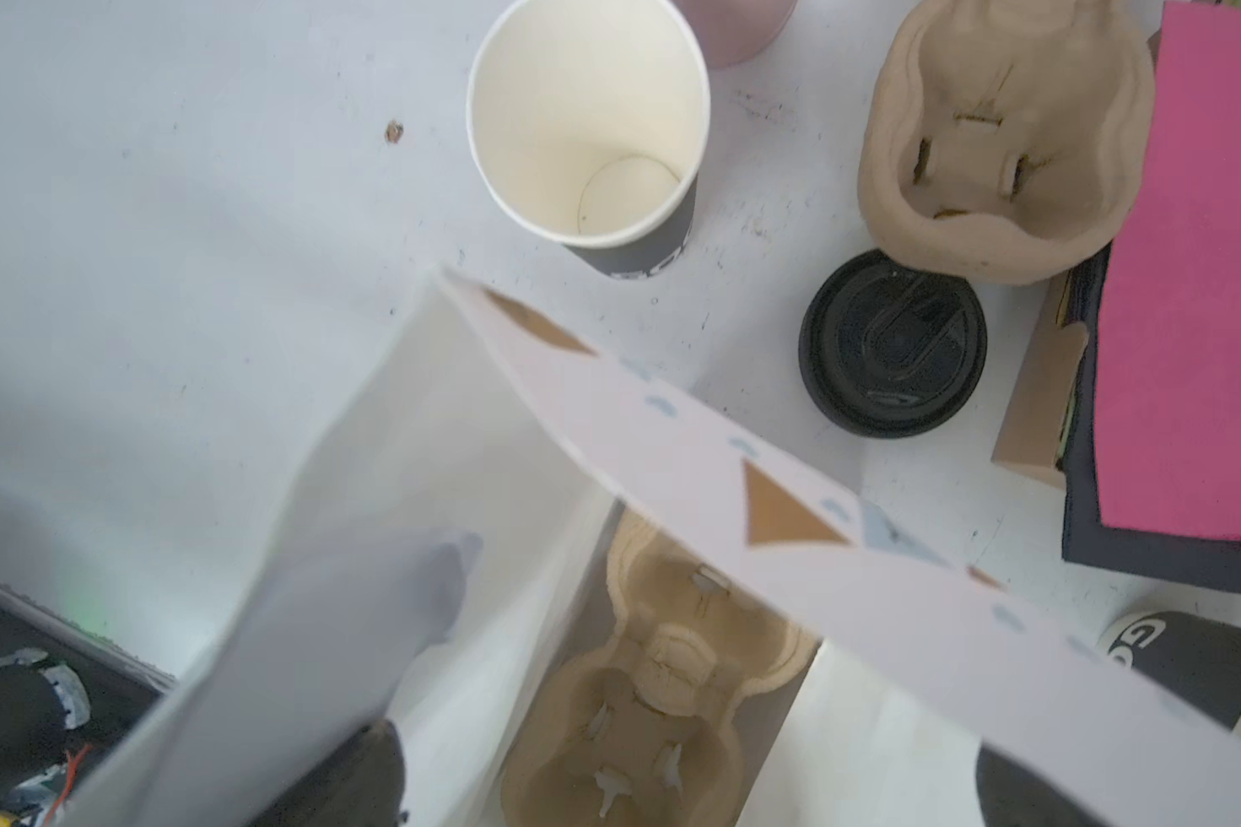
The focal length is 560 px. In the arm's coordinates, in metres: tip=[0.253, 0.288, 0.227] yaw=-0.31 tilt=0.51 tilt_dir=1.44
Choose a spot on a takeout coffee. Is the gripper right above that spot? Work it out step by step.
Takeout coffee: pixel (1227, 667)
Spot straight below the gripper: (701, 547)
Error right in the picture ≈ 0.208 m
Error up in the picture ≈ -0.031 m
Picture right, in the arm's axes = (cos(yaw), sin(yaw)) = (cos(-0.31), sin(-0.31)) = (0.952, -0.305)
Picture up, in the arm's axes = (-sin(yaw), cos(yaw)) = (0.305, 0.952)
Move = error right · picture right + error up · picture up = 0.208 · (0.952, -0.305) + (-0.031) · (0.305, 0.952) = (0.189, -0.093) m
Goal = tip + move = (0.253, 0.288) + (0.189, -0.093) = (0.442, 0.195) m
Length of the move = √(0.189² + (-0.093)²) = 0.211 m
Lined up (within 0.02 m)? 0.211 ≥ 0.02, so no
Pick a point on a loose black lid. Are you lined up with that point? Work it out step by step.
Loose black lid: pixel (890, 346)
Spot straight below the gripper: (701, 547)
Error right in the picture ≈ 0.093 m
Error up in the picture ≈ 0.097 m
Picture right, in the arm's axes = (cos(yaw), sin(yaw)) = (cos(-0.31), sin(-0.31)) = (0.952, -0.305)
Picture up, in the arm's axes = (-sin(yaw), cos(yaw)) = (0.305, 0.952)
Move = error right · picture right + error up · picture up = 0.093 · (0.952, -0.305) + 0.097 · (0.305, 0.952) = (0.118, 0.064) m
Goal = tip + move = (0.253, 0.288) + (0.118, 0.064) = (0.371, 0.352) m
Length of the move = √(0.118² + 0.064²) = 0.134 m
Lined up (within 0.02 m)? 0.134 ≥ 0.02, so no
